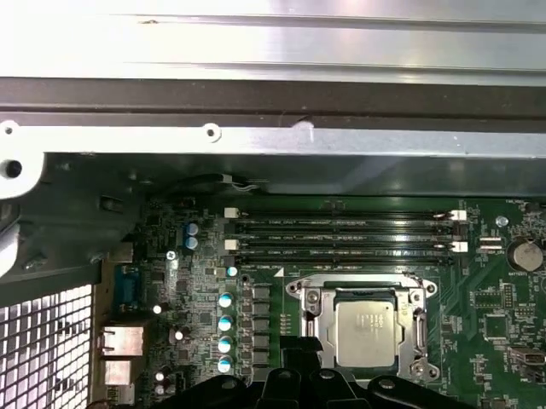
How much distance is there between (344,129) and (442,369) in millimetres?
214

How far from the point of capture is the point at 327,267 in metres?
0.229

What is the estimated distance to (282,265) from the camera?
0.750 feet

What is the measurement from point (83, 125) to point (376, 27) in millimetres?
256

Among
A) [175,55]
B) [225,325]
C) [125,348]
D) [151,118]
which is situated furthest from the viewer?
[175,55]

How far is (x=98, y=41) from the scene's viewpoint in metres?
0.259

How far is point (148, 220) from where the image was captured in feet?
0.752

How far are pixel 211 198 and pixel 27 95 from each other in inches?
5.98

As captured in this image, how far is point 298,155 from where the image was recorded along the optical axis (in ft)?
0.279

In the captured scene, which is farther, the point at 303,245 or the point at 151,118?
the point at 303,245

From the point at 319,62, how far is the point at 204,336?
21.9cm

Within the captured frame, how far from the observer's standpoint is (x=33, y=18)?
0.256m

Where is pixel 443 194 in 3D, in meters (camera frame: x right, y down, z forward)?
(0.114, -0.010, 0.225)

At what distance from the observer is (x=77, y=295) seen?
0.174 meters

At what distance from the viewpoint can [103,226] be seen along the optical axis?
0.148m

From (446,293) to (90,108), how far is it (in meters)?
0.235

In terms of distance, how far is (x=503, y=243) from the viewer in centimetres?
23.4

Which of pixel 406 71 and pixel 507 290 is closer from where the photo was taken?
pixel 507 290

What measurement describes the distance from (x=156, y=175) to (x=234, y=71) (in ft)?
0.434

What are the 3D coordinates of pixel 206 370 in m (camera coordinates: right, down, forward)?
(-0.044, 0.107, 0.222)

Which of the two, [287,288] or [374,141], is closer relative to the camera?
[374,141]

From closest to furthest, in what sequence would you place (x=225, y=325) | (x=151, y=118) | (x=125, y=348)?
(x=151, y=118) → (x=125, y=348) → (x=225, y=325)

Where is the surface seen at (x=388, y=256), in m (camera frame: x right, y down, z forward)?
(0.079, 0.032, 0.229)
